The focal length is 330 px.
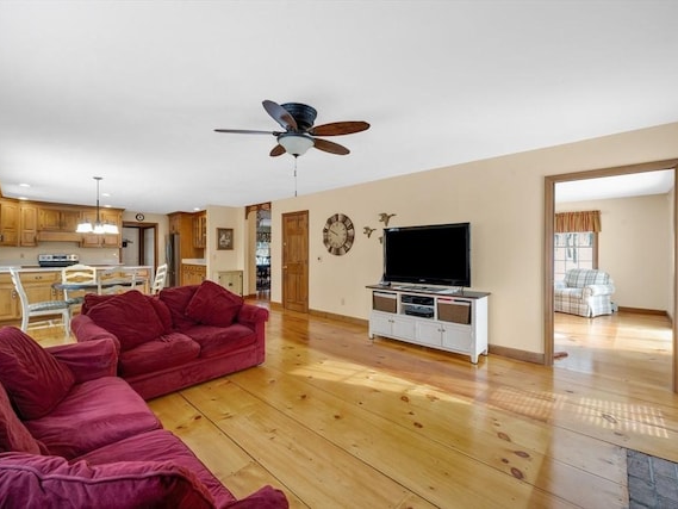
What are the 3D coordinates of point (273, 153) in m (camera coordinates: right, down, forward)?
(-0.60, -0.93, 3.05)

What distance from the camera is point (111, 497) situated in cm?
67

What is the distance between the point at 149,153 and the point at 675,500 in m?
4.96

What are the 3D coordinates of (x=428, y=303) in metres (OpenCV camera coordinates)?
(1.12, 0.61, 4.20)

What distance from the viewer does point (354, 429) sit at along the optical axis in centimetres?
239

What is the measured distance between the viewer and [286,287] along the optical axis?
6.85 meters

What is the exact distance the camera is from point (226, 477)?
1.88m

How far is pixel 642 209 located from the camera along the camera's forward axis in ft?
22.0

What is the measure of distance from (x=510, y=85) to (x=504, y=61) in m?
0.33

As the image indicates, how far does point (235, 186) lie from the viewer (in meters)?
5.62

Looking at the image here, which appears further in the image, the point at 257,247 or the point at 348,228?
the point at 257,247

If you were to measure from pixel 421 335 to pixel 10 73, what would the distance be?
4.31m

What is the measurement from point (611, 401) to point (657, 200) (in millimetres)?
5821

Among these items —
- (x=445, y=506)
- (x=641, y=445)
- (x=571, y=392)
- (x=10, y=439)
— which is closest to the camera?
(x=10, y=439)

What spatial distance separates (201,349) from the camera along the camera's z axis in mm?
3126

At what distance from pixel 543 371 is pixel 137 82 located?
439 centimetres

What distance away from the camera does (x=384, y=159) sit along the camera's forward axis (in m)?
4.05

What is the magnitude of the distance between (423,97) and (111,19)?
191cm

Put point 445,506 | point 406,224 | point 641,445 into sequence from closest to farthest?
point 445,506, point 641,445, point 406,224

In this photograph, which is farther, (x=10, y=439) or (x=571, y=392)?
(x=571, y=392)

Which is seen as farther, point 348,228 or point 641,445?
point 348,228

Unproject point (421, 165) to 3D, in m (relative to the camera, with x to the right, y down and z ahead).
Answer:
(1.06, -1.16, 4.34)

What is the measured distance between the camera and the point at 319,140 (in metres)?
2.71
